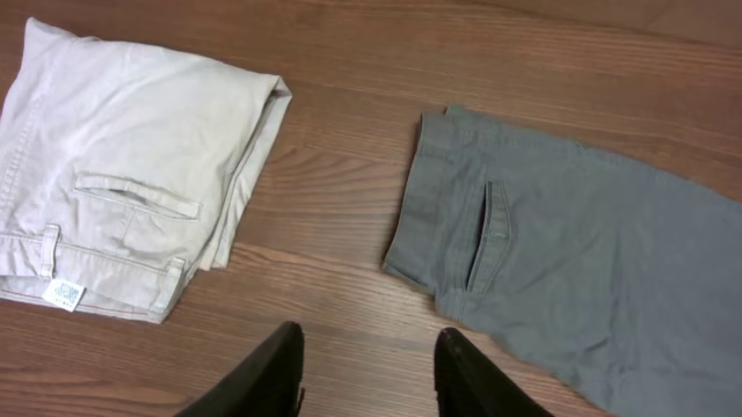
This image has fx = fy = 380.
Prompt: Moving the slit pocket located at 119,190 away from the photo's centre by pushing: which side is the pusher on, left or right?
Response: Right

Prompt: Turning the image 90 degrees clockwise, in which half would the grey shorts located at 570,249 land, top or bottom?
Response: Bottom

